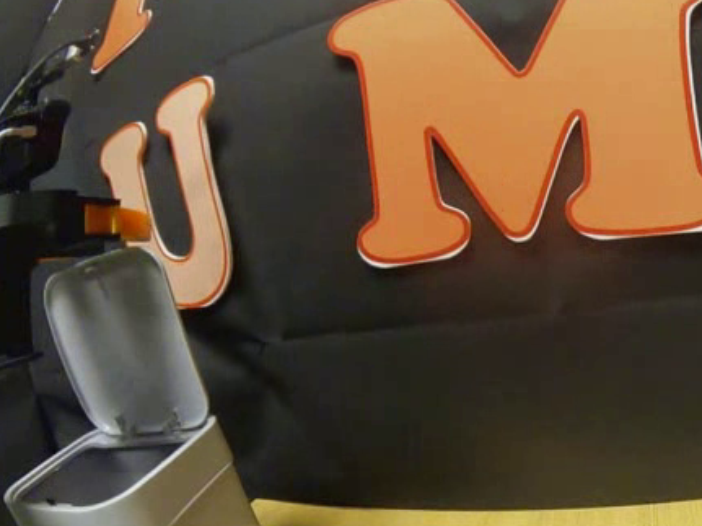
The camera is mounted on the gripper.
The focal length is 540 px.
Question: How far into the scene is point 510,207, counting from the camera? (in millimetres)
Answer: Around 549 millimeters.

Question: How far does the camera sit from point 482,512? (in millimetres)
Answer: Roughly 688 millimeters from the viewpoint.

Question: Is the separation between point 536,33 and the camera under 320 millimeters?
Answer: no

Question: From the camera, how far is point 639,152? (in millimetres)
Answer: Point 639,152 sits about 475 millimeters away.

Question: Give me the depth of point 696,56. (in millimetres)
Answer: That's 430 millimeters.

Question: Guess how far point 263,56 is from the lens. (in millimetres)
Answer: I'd estimate 645 millimeters.

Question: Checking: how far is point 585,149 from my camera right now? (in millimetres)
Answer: It's 501 millimeters away.

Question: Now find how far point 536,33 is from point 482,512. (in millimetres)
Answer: 734 millimeters

